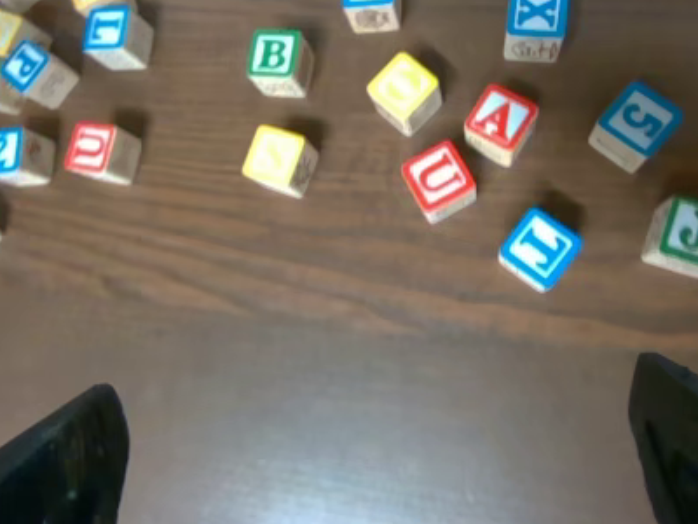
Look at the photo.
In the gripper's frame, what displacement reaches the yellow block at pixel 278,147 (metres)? 0.047 metres to the left, then 0.029 metres down, then 0.235 metres forward
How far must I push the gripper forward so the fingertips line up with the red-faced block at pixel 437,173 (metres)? 0.208 metres
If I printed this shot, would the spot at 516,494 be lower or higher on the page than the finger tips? lower
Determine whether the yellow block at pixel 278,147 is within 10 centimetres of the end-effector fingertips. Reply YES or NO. NO
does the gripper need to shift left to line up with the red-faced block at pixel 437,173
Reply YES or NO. NO
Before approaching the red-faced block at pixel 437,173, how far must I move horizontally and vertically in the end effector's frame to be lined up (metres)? 0.040 metres to the right, then 0.034 metres down
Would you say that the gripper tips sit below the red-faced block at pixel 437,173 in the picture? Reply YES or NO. YES
